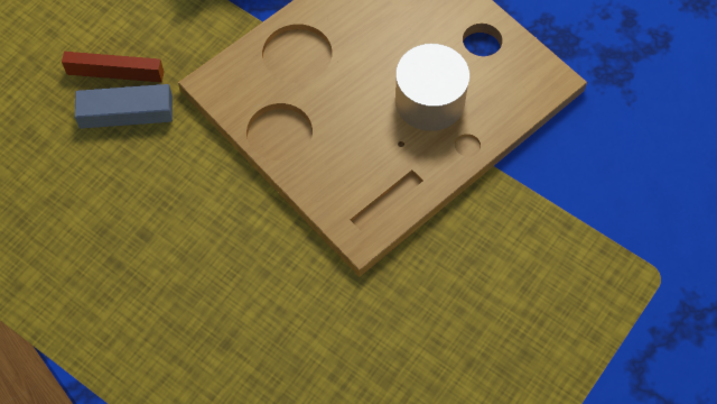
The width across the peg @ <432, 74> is 5 cm.
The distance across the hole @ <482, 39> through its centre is 3 cm.
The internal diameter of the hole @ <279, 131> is 5 cm.
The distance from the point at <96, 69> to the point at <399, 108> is 22 cm.
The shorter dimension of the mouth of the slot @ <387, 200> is 1 cm.
